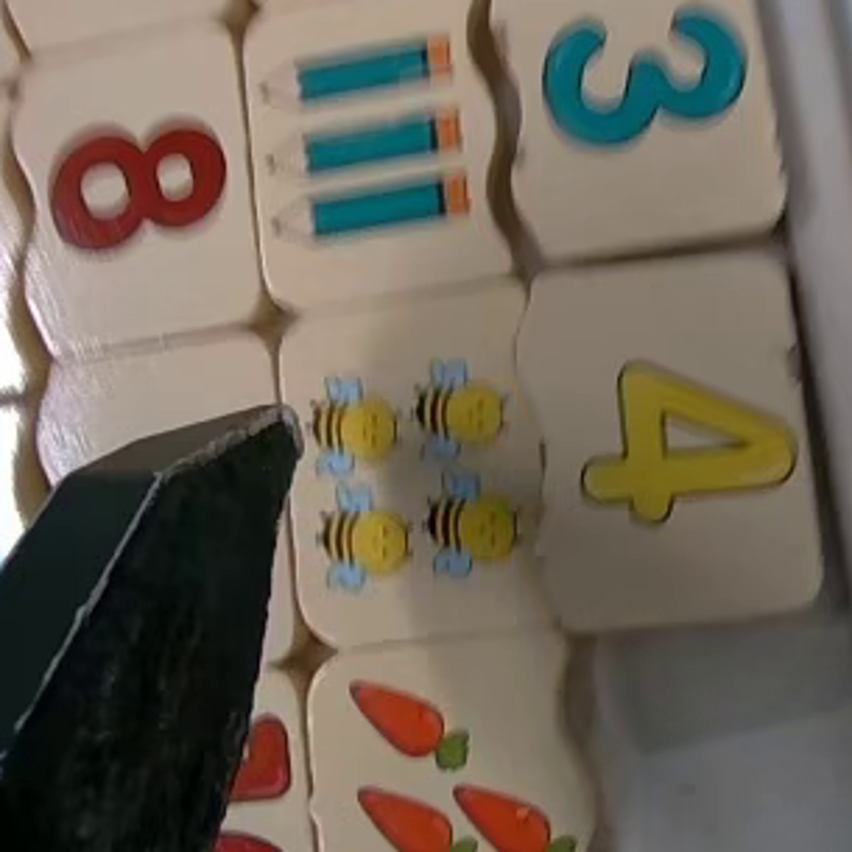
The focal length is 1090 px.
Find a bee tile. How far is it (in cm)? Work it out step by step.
Position in the image: (403, 473)
Opposite edges: (391, 306), (432, 636)
Span in the image = √((432 − 391)² + (636 − 306)²) = 333 px
Physical span ≈ 3.5 cm
Depth = focal length × physical span / span in the image = 1090 × 3.5 / 333 = 11.5 cm
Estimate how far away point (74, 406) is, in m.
0.120
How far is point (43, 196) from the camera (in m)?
0.124
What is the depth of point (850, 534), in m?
0.108
